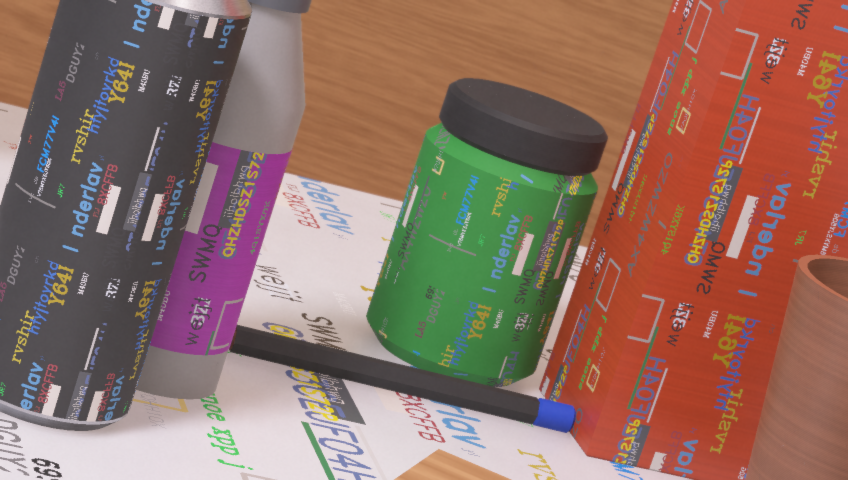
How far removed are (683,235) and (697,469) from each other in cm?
8.4

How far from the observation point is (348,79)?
3.685 m

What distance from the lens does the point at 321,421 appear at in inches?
36.34

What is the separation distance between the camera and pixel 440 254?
3.261 ft

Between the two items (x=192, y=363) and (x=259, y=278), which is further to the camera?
(x=259, y=278)

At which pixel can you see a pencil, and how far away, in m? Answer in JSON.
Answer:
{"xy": [402, 379], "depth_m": 0.970}

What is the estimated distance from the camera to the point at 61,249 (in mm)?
824

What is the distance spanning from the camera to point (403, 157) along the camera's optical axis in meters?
3.697

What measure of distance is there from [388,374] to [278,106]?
128 millimetres

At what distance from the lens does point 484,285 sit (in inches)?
39.06

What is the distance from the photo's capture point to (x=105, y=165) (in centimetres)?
81.7

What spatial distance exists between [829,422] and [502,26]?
277.4cm

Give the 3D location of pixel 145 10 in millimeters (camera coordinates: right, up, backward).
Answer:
(-77, 63, -806)

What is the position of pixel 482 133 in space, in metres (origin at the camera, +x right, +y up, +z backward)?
(0.020, 0.036, -0.985)

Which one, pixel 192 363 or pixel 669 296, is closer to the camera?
pixel 192 363

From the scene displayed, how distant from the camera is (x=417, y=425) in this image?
94.9 centimetres

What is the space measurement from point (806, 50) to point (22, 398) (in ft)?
0.927
